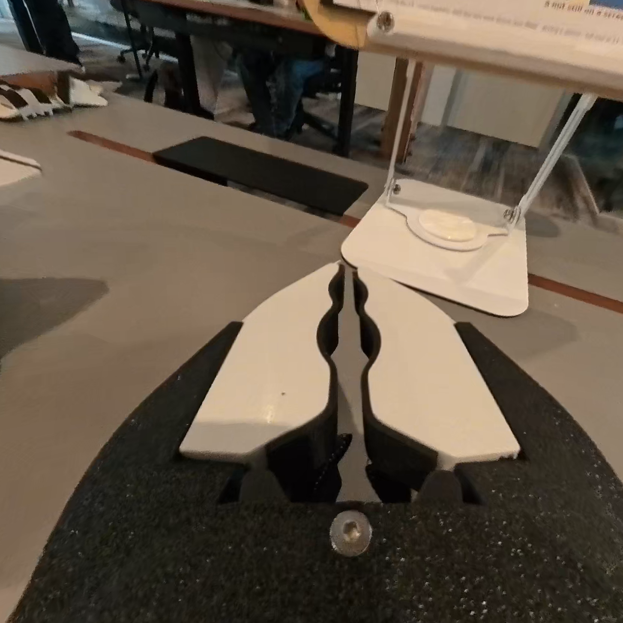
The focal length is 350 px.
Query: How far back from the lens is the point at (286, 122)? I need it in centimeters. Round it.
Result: Approx. 216 centimeters
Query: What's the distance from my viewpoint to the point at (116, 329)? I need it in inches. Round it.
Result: Approx. 9 inches
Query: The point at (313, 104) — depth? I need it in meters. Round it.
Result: Approx. 3.28 meters
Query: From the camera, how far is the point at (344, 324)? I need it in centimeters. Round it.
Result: Approx. 25 centimeters
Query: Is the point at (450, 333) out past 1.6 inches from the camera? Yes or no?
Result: Yes
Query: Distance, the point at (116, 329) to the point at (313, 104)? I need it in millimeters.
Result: Approx. 3661 millimeters
